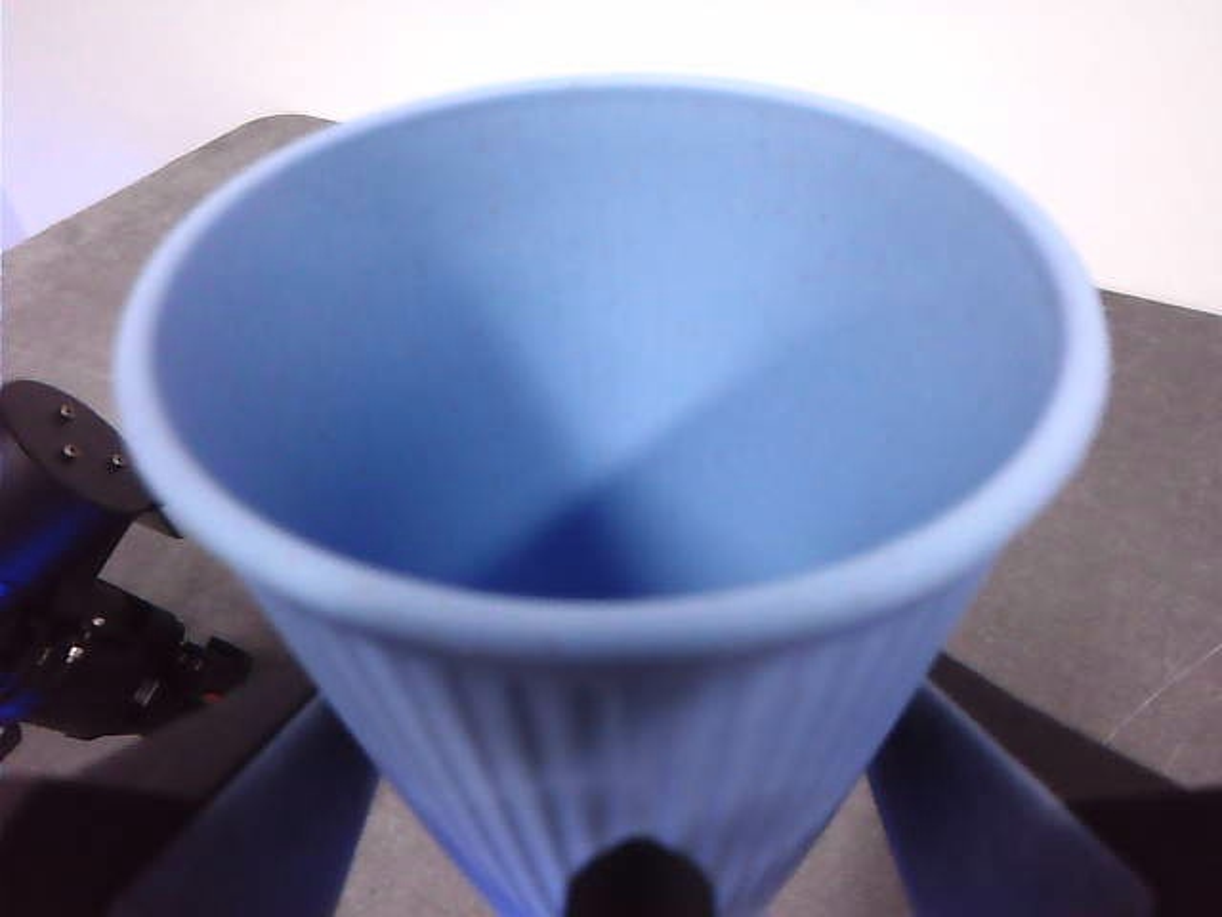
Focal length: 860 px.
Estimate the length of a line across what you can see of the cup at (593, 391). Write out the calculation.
True size ≈ 8.1 cm
Endpoints: (353, 734), (802, 94)
Size in pixels = √((802 - 353)² + (734 - 94)²) = 782 px
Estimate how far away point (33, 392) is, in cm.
33.0
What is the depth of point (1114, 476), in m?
0.580
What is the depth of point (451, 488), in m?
0.124
